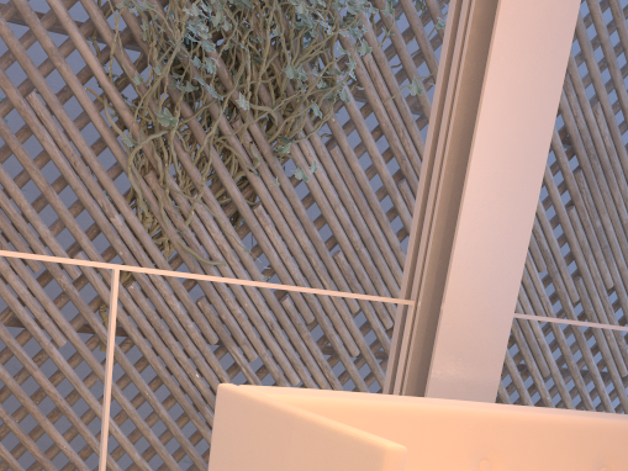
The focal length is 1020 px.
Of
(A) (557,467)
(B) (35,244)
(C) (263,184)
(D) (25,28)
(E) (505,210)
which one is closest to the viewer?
(A) (557,467)

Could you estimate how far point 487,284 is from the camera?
198 centimetres

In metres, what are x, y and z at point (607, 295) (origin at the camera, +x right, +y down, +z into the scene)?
(1.13, 0.24, 4.35)

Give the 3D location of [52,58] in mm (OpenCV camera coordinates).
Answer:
(-715, -447, 3191)

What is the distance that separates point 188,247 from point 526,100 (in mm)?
1585

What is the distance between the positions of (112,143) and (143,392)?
697 mm

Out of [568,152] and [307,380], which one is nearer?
[307,380]

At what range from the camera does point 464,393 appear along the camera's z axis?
77.6 inches

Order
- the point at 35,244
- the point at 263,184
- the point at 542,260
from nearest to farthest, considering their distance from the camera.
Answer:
the point at 35,244, the point at 263,184, the point at 542,260

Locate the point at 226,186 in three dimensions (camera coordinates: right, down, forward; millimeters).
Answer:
(-269, -138, 3477)

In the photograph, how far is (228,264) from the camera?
3499 mm

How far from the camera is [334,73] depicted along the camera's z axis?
3.66m

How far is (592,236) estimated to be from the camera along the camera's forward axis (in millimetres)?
4275

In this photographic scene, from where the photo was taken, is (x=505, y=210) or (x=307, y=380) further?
(x=307, y=380)

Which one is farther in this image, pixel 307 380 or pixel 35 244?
pixel 307 380

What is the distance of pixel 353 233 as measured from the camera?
372 centimetres

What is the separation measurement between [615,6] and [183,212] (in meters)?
1.73

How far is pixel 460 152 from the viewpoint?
2.04 metres

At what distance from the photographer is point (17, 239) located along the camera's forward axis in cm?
312

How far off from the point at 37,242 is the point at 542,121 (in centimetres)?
164

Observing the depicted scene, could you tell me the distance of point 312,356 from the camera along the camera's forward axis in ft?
12.1

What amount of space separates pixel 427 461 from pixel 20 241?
6.39 ft

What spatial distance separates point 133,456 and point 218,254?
0.67 m
